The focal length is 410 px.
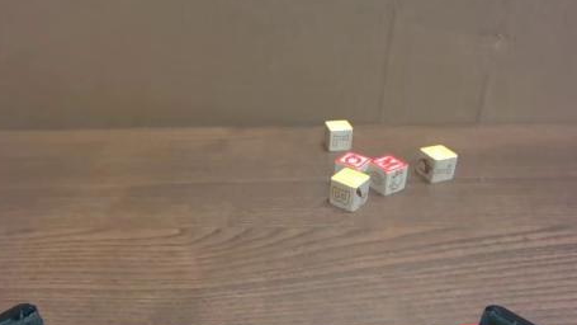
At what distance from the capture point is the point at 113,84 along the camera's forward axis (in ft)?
1.964

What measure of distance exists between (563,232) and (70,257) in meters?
0.459

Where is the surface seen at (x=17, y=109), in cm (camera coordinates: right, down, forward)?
(-42.8, -8.3, 61.7)

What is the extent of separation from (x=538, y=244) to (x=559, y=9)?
348mm

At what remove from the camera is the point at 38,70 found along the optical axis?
23.14 inches

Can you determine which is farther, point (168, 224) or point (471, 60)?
point (471, 60)

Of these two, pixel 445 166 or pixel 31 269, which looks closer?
pixel 31 269

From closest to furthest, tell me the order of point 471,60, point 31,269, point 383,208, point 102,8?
point 31,269, point 383,208, point 102,8, point 471,60

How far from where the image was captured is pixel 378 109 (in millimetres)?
622

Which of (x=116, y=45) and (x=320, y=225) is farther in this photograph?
(x=116, y=45)

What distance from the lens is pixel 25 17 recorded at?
55.3cm

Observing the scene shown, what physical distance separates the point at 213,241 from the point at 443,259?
20.5 cm

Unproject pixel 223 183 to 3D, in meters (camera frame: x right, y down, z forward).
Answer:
(-0.075, 0.025, 0.472)

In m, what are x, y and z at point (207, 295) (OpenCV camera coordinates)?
(-0.065, 0.106, 0.319)

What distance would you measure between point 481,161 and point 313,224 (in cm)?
25.5

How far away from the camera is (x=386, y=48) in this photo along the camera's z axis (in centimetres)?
58.2

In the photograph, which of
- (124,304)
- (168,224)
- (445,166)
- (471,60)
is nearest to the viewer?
(124,304)

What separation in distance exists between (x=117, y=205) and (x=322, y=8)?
359 millimetres

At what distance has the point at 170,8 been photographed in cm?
55.2

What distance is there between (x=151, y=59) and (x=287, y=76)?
0.643 feet

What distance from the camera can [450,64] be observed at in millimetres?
595

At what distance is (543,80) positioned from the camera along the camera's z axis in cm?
61.3

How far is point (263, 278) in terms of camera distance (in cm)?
33.7
